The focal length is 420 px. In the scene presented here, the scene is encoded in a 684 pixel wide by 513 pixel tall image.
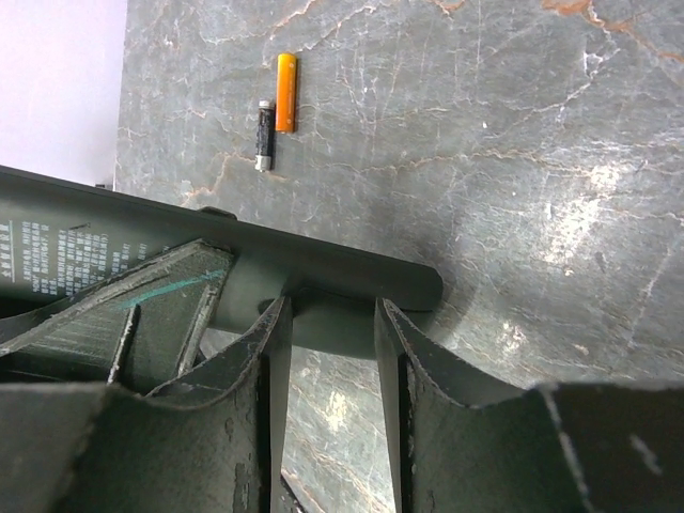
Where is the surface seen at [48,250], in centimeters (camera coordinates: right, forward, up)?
(-9.0, 12.8, 0.2)

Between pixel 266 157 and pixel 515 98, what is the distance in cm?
15.5

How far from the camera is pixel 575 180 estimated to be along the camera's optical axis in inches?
5.41

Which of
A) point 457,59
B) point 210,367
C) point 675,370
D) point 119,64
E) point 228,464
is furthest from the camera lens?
point 119,64

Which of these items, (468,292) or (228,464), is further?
(468,292)

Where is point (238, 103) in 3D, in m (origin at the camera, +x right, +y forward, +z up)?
(-0.071, 0.291, 0.108)

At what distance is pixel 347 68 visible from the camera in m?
0.211

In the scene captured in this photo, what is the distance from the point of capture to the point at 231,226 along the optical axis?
143mm

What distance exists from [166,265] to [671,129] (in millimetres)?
156

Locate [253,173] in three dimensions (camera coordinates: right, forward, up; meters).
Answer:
(-0.058, 0.283, 0.056)

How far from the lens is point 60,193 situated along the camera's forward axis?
12.6cm

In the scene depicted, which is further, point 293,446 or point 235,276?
point 293,446

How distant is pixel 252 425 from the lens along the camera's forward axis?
79 mm

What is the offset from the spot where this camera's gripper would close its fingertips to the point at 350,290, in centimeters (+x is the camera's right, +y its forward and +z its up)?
(0.6, 0.5, 0.6)

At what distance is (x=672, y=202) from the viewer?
119mm

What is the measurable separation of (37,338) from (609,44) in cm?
20.2

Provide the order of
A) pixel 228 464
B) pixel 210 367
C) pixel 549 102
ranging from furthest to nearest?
1. pixel 549 102
2. pixel 210 367
3. pixel 228 464

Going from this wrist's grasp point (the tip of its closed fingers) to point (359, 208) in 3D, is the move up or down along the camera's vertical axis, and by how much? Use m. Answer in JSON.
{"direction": "up", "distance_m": 0.043}

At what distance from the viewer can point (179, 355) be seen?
0.459 feet

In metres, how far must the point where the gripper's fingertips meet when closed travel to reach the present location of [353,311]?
0.011

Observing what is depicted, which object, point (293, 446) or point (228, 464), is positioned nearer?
point (228, 464)

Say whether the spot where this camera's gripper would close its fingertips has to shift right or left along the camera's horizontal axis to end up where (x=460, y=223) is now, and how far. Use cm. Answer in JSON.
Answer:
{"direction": "right", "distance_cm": 5.1}

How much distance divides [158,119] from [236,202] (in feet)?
0.565

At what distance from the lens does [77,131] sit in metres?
0.530

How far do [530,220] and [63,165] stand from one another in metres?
0.592

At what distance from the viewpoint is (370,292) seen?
157 millimetres

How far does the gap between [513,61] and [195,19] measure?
0.284 meters
